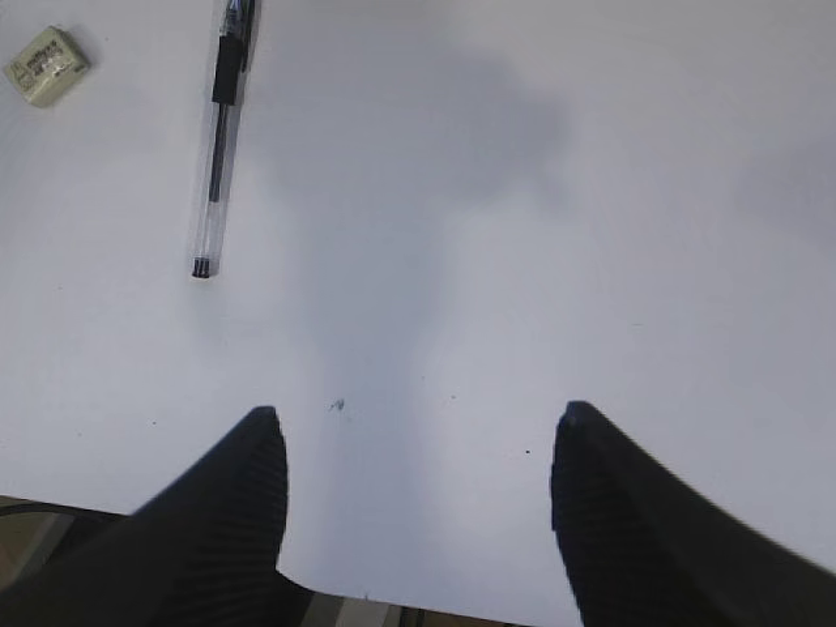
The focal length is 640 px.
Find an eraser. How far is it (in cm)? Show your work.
Position in the image: (46, 63)
Edges: (20, 92), (76, 43)
Size in the image = √((76 - 20)² + (92 - 43)²) = 74 px
True size ≈ 3.4 cm
Distance from the camera = focal length · true size / size in the image = 640 · 3.4 / 74 = 29.4 cm
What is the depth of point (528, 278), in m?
0.303
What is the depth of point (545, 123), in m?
0.296
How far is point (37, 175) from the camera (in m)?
0.316
